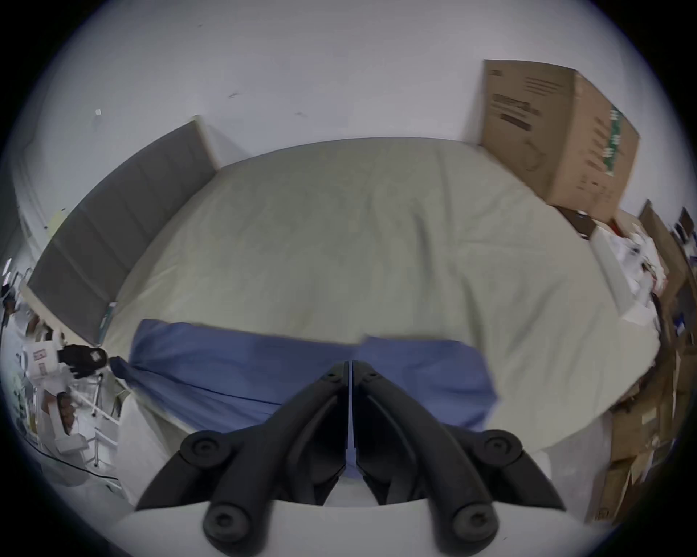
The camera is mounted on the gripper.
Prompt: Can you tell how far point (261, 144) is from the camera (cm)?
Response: I'd estimate 90.4 cm.

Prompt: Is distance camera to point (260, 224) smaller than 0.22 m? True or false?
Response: false

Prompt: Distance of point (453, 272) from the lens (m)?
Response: Point (453, 272) sits about 0.323 m away.

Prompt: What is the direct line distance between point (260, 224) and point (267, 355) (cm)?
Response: Somewhere around 34.0 cm.

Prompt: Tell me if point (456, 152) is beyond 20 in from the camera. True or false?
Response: true

